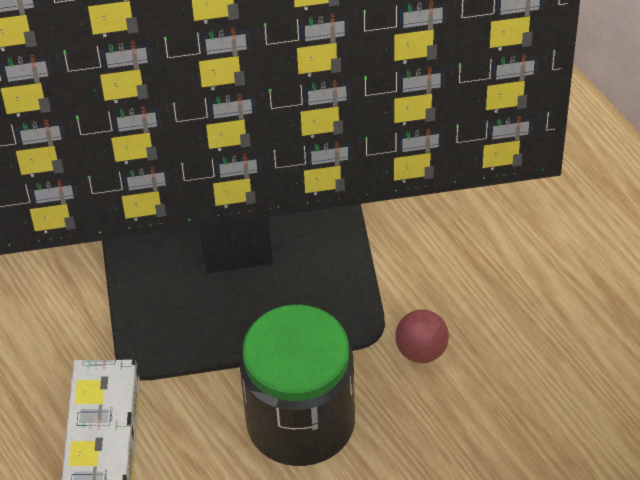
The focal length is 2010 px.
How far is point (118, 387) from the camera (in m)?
1.559
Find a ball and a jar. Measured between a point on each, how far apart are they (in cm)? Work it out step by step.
Ball: pixel (422, 336), depth ~ 157.7 cm
Jar: pixel (298, 385), depth ~ 147.1 cm
Gap across the image ~ 10.1 cm
Depth gap = 157.7 - 147.1 = 10.6 cm
Total distance = sqrt(gap across the image**2 + depth gap**2) = sqrt(10.1**2 + 10.6**2) = 14.6 cm
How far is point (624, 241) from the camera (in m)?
1.674
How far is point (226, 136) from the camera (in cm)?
150.2
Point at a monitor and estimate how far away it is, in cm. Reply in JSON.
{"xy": [260, 146], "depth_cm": 151.7}
